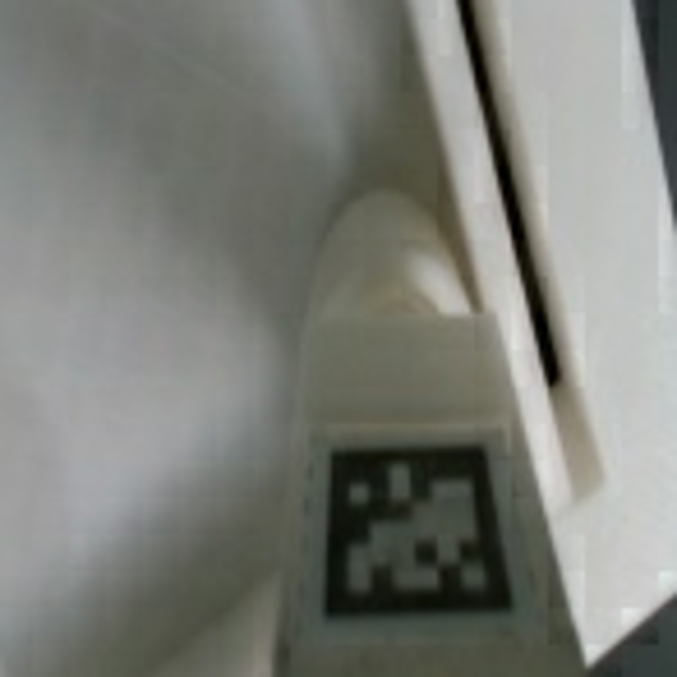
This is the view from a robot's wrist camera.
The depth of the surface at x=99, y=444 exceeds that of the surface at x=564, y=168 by 4 centimeters.
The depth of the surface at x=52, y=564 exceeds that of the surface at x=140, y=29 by 2 centimeters.
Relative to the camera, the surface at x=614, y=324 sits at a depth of 13 centimeters.
